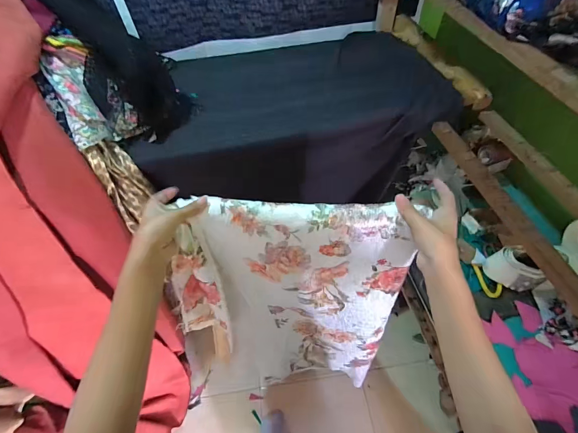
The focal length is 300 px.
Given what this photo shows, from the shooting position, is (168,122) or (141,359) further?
(168,122)

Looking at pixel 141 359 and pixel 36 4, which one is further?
pixel 36 4

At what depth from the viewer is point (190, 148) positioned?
2.735ft

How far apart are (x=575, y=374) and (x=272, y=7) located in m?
1.313

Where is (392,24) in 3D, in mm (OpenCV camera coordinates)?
(372, -689, 1087)

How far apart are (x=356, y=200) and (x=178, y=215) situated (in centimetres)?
70.0

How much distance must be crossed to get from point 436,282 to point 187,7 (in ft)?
3.764

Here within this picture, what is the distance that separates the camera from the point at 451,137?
2.427 feet

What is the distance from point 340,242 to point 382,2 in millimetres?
1028

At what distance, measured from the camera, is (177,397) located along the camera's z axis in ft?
3.699

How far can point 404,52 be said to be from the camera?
0.910 metres

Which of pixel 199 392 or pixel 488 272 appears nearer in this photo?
pixel 488 272

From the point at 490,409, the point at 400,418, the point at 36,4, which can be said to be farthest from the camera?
the point at 400,418

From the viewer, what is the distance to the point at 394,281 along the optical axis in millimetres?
503

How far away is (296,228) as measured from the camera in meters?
0.427

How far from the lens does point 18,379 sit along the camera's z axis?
76.7 cm

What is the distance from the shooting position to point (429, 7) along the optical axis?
116.6 centimetres

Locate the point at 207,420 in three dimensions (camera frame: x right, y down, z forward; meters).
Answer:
(-0.297, 0.743, 1.107)

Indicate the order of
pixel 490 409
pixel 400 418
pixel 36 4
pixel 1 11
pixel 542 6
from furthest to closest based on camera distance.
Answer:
pixel 400 418 > pixel 36 4 > pixel 1 11 > pixel 542 6 > pixel 490 409

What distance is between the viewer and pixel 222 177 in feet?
2.942

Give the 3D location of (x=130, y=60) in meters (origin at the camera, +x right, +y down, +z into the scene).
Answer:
(-0.369, -0.364, 0.707)

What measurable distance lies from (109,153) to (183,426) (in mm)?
990

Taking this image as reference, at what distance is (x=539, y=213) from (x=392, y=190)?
40.4cm
